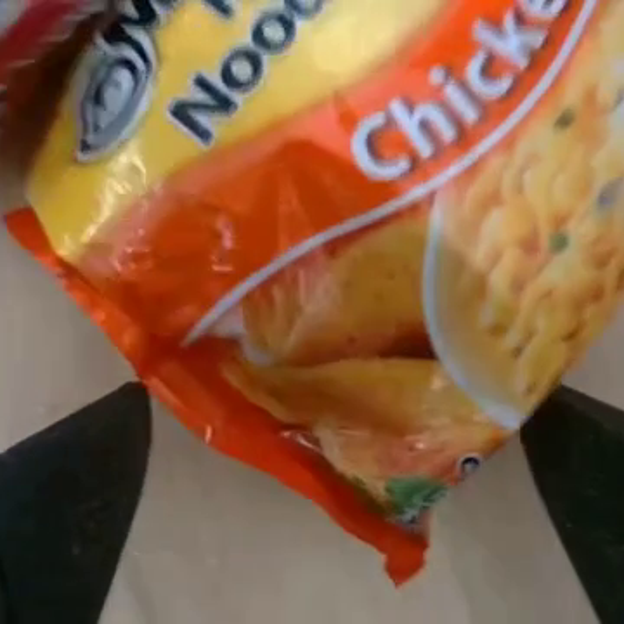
[request] Let me know the depth of the orange noodle packet at 366,191.
[reply] 70 millimetres
